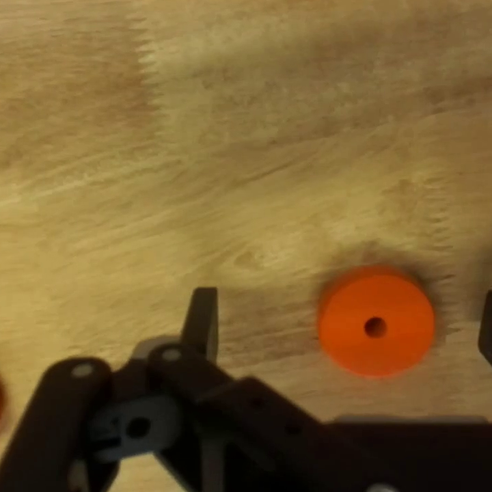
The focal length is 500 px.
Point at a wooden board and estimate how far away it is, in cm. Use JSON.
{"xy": [93, 154], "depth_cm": 16.5}
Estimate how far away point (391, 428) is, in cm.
9.4
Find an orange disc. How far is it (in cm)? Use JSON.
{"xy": [376, 323], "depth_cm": 16.7}
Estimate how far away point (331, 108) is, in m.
0.157
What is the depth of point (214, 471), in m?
0.098
